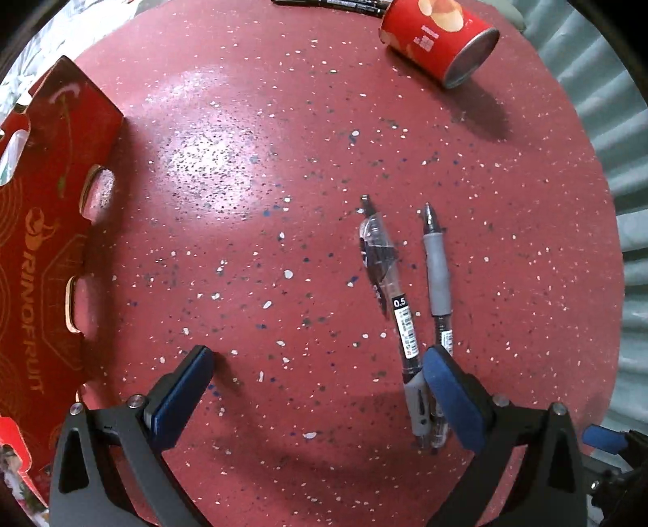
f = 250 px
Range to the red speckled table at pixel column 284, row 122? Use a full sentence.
The distance between the lens and the red speckled table at pixel column 284, row 122 is 12 cm.
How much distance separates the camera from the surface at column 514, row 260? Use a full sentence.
The depth of the surface at column 514, row 260 is 12 cm.
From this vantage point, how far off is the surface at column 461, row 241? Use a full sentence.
The camera sees the surface at column 461, row 241 at a depth of 12 cm.
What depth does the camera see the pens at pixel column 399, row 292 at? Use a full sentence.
In this image, the depth of the pens at pixel column 399, row 292 is roughly 11 cm.
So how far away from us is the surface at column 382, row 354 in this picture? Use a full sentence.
The surface at column 382, row 354 has a depth from the camera of 11 cm.
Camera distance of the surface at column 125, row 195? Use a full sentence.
By my estimate, the surface at column 125, row 195 is 11 cm from the camera.
